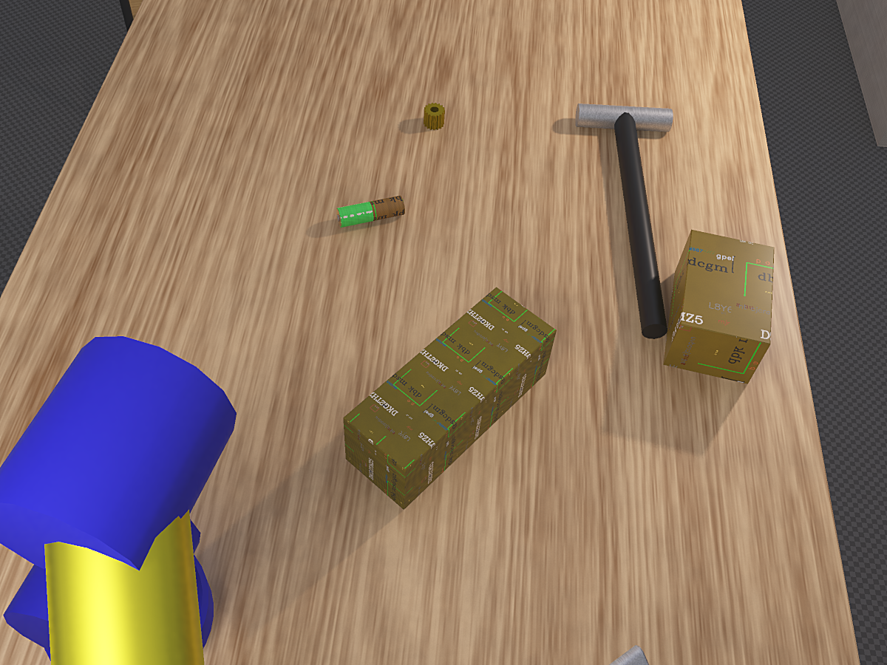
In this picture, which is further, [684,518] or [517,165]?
[517,165]

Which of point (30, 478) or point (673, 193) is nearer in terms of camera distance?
point (30, 478)

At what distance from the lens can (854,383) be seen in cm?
205.9

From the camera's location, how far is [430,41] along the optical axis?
1.185 meters

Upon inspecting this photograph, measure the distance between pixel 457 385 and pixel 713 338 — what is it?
24.7cm

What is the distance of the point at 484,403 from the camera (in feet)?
2.608

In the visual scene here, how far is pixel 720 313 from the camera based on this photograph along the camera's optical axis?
85.9 cm

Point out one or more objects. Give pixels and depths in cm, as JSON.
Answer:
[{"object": "hammer", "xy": [635, 199], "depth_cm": 100.0}]

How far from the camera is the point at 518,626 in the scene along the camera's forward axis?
29.18 inches

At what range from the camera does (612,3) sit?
125.7 centimetres

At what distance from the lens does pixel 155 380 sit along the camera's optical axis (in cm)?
47.3

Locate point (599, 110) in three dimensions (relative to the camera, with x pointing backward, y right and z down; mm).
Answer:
(-1083, 181, -259)

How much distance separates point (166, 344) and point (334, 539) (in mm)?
259

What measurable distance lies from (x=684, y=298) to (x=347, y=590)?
1.326ft

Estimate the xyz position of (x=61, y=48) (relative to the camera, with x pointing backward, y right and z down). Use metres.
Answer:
(-2.599, -1.067, -0.794)

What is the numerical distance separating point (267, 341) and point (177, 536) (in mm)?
437

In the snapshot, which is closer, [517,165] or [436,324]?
[436,324]

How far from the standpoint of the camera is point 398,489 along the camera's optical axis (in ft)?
2.545
